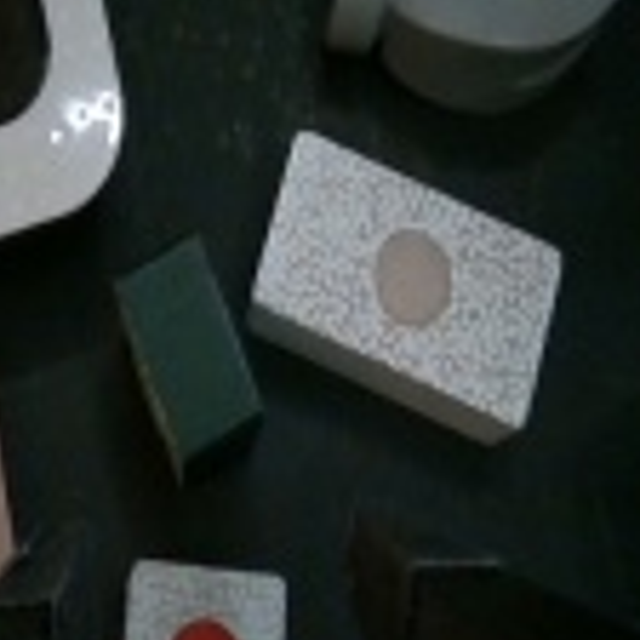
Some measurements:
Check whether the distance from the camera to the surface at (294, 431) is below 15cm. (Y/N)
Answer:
N.
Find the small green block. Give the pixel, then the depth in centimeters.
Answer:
(185, 351), 18.9cm
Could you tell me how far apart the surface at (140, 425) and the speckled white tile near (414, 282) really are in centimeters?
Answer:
Approximately 6.8cm.
